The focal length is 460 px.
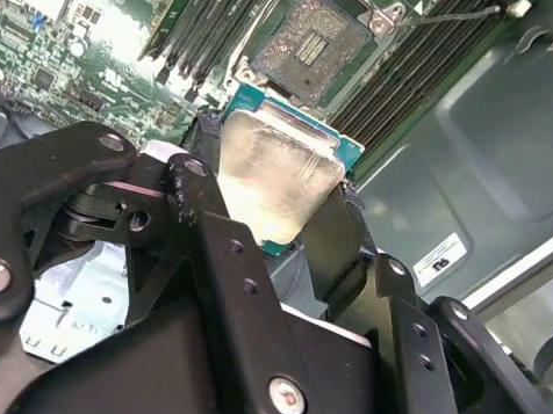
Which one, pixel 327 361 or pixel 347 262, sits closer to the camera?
pixel 327 361

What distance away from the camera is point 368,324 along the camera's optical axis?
0.103m

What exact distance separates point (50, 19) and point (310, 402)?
284mm

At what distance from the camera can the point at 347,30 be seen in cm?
27.8

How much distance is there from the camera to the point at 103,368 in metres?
0.059

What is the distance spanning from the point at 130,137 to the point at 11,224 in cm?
26.2

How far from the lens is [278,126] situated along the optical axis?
0.458 feet

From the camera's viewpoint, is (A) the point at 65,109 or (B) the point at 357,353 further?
(A) the point at 65,109

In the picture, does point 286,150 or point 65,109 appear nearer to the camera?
point 286,150

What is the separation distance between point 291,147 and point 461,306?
0.064 metres

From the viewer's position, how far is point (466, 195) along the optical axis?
25.2 cm

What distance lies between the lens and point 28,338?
1.024ft

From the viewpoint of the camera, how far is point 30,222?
0.251 feet

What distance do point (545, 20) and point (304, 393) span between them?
0.282 m

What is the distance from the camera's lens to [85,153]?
0.092 metres

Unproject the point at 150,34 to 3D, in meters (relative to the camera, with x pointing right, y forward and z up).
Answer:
(-0.076, 0.271, 0.104)

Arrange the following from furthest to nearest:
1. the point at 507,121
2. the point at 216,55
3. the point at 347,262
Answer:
the point at 216,55 > the point at 507,121 > the point at 347,262

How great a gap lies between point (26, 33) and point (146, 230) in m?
0.235

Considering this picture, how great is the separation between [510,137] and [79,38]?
0.254m

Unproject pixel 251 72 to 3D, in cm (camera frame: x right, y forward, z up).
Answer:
(-1.6, 28.5, 8.4)

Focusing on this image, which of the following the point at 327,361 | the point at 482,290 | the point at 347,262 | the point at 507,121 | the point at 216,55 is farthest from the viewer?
the point at 216,55

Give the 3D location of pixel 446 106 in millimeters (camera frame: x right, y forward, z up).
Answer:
(110, 307, 66)

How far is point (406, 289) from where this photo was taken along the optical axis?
11.6 cm
